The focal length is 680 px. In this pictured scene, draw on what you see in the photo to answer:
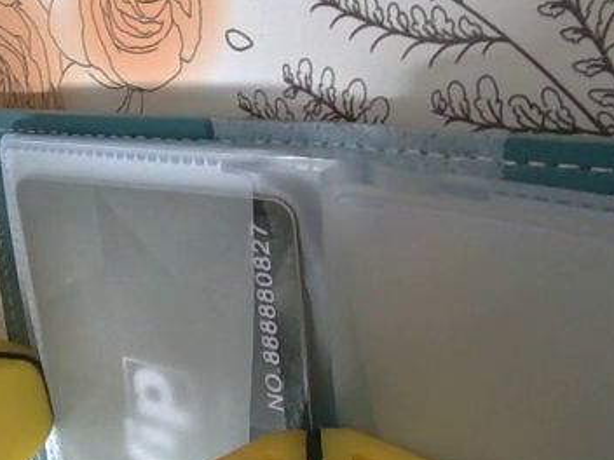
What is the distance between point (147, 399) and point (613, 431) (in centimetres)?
7.2

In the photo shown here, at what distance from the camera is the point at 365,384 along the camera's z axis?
0.085 m

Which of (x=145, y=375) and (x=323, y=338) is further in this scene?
(x=145, y=375)

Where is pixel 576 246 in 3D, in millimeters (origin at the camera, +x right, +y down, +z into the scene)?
(27, 2, 67)

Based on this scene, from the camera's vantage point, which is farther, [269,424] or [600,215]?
[269,424]

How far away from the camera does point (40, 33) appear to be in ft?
0.381

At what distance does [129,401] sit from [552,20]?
8.8 cm

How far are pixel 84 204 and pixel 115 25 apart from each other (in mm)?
29

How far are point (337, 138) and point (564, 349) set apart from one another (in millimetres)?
37

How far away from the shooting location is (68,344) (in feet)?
0.398

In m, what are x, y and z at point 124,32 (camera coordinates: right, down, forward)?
(-0.028, -0.031, 0.105)

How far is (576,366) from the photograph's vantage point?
0.069 meters

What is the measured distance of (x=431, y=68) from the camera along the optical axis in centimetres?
7.9

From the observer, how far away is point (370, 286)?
0.266 ft

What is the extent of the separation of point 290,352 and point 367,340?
0.013 m

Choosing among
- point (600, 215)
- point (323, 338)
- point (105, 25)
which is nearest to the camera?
point (600, 215)

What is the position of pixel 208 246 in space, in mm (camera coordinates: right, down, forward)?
(-14, 2, 95)

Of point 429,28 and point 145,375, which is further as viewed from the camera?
point 145,375

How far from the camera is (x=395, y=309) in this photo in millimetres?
80

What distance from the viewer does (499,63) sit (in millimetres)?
75

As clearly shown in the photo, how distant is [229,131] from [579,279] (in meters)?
0.050

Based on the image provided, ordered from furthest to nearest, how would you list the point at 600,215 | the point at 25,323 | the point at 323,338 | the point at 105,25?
the point at 25,323, the point at 105,25, the point at 323,338, the point at 600,215

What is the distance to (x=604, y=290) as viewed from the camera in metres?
0.066
